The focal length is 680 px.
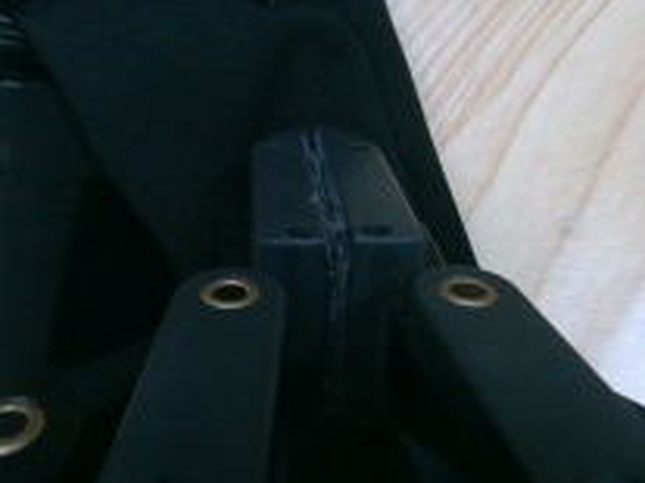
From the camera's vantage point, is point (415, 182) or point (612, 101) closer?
point (415, 182)

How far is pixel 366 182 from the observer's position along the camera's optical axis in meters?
0.096

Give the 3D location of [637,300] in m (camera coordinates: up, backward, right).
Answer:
(-0.010, -0.122, 0.054)

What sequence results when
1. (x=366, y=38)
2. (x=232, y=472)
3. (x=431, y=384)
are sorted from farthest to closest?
(x=366, y=38), (x=431, y=384), (x=232, y=472)

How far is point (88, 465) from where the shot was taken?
0.060m

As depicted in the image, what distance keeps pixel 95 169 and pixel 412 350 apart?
0.057 meters

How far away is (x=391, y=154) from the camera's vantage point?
0.354 feet

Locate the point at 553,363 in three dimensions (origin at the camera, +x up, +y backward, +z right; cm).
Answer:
(-1.1, -6.7, 2.2)

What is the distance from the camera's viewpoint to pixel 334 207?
0.296 ft

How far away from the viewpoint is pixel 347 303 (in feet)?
0.282

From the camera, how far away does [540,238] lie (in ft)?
0.407

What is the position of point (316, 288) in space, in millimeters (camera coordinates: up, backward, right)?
(-6, -85, -1)

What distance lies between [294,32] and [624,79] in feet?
0.217

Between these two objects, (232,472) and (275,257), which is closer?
(232,472)

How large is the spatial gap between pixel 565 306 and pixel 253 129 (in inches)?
2.41

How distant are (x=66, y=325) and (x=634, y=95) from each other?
112 mm

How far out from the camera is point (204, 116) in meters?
0.108

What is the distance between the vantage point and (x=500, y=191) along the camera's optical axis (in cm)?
12.6

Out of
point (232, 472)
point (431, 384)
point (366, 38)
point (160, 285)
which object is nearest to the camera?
point (232, 472)

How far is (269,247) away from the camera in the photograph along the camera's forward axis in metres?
0.083

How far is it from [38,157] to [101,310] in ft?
0.088

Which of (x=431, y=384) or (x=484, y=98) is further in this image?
(x=484, y=98)

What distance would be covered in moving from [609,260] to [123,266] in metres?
0.083
